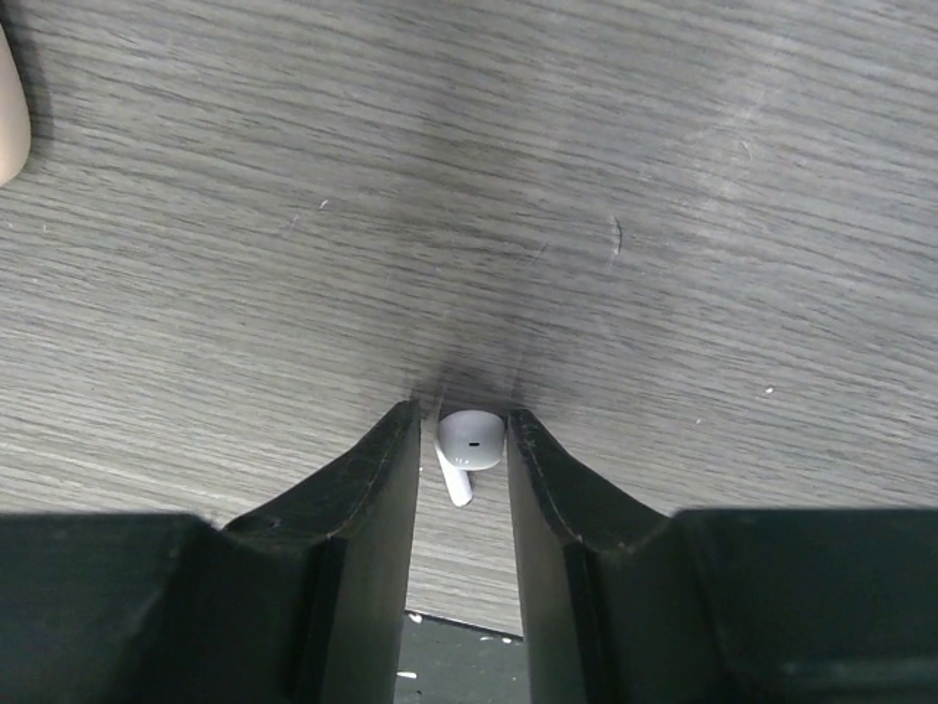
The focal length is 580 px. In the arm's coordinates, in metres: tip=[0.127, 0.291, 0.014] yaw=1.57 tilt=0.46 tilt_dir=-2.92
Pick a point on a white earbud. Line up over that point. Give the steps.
White earbud: at (471, 436)
Spot straight below the gripper: (460, 420)
Offset right in the picture ≈ 0.003 m
Offset up in the picture ≈ -0.001 m
Picture right, in the arm's axes = (cos(yaw), sin(yaw)) = (cos(1.57), sin(1.57)) = (0.001, 1.000)
Picture up, in the arm's axes = (-sin(yaw), cos(yaw)) = (-1.000, 0.001)
Move = offset right × picture right + offset up × picture up = 0.003 × (0.001, 1.000) + (-0.001) × (-1.000, 0.001) = (0.001, 0.003) m
Target = tip + move = (0.127, 0.291) + (0.001, 0.003) = (0.128, 0.294) m
Length of the move = √(0.001² + 0.003²) = 0.003 m
Already lined up (within 0.02 m)? 0.003 < 0.02, so yes
